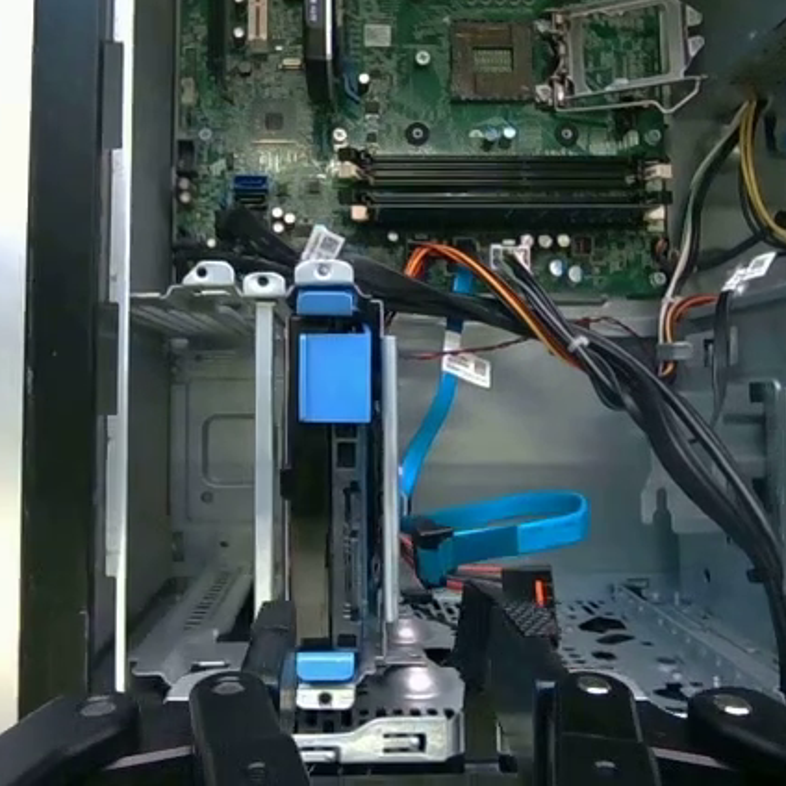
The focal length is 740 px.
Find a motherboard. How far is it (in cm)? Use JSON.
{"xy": [410, 71], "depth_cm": 36.9}
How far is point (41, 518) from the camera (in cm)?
19.8
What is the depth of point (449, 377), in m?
0.31
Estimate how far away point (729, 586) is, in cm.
31.7
